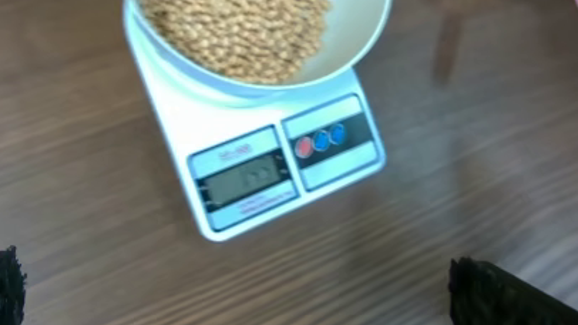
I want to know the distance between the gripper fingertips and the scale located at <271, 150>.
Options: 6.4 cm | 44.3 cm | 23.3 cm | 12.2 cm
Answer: 23.3 cm
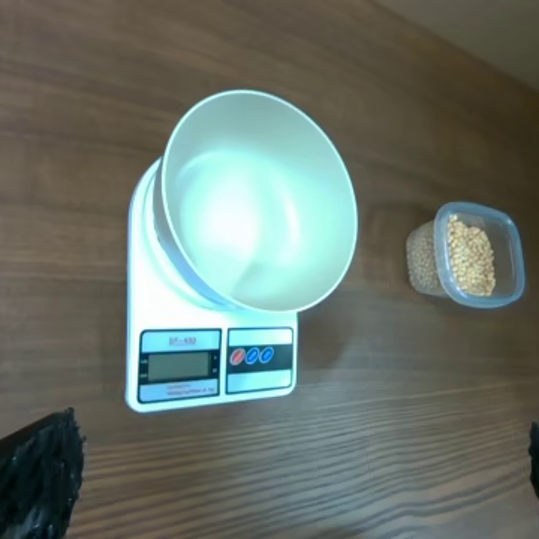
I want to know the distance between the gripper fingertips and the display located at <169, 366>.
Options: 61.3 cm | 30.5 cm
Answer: 30.5 cm
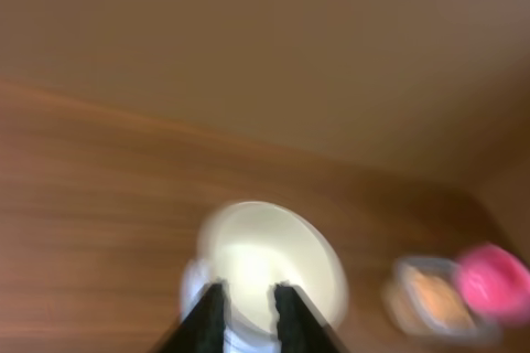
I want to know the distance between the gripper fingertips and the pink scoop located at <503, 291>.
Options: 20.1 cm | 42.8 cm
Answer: 42.8 cm
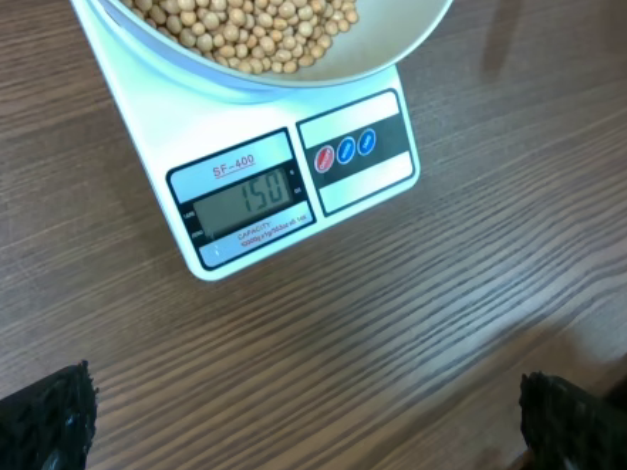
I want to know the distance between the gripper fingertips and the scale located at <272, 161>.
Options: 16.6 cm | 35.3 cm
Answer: 16.6 cm
